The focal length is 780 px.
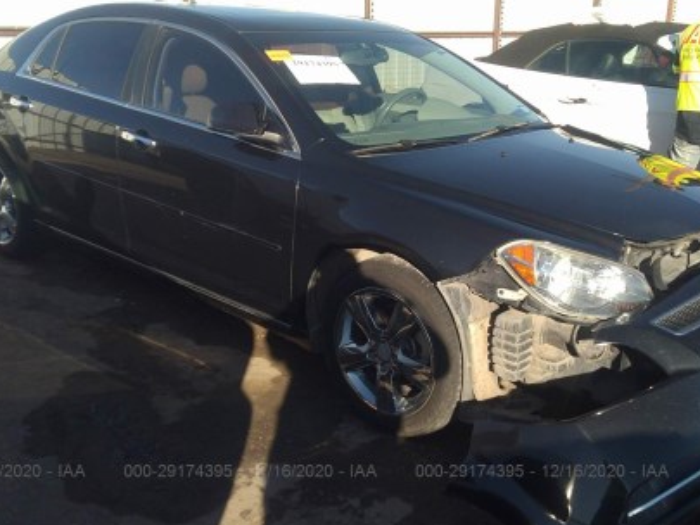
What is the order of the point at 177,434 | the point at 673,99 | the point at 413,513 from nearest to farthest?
the point at 413,513 < the point at 177,434 < the point at 673,99

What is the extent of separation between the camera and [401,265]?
2.86 metres

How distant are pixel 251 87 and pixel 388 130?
2.03 ft

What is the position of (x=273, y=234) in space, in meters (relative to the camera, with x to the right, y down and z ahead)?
(-0.31, -0.12, 3.28)

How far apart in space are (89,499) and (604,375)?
1.82 meters

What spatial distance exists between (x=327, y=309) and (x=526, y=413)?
3.26ft

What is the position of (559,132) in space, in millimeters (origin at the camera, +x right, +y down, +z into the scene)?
(1009, -630, 3708)

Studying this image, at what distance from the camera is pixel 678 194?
2.98 metres

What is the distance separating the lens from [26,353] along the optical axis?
3889 millimetres

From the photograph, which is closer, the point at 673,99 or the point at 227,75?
the point at 227,75

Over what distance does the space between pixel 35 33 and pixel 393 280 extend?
3183 mm

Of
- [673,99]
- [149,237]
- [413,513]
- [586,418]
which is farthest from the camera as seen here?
[673,99]

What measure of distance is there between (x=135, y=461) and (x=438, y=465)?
44.8 inches

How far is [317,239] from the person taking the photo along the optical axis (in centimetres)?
312

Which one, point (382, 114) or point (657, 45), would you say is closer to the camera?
point (382, 114)

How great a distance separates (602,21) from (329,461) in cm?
494

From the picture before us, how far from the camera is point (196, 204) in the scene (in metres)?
3.56

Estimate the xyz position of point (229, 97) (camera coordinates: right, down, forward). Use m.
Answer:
(-0.53, -0.73, 3.49)

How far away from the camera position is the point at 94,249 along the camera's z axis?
433 cm

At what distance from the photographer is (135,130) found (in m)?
3.81

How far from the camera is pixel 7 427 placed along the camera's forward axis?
325cm

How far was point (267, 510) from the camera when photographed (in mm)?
2722

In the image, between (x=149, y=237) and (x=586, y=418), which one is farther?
(x=149, y=237)
